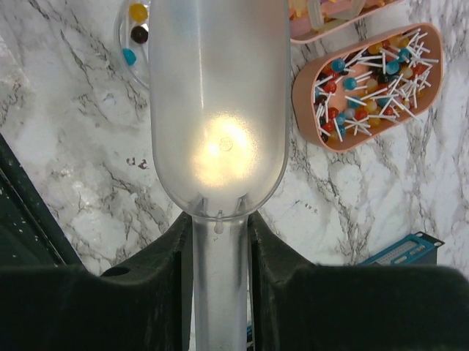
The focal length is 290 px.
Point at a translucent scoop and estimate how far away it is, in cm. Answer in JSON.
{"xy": [218, 53], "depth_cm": 10.5}
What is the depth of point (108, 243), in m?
0.292
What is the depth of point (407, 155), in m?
0.426
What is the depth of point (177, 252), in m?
0.089
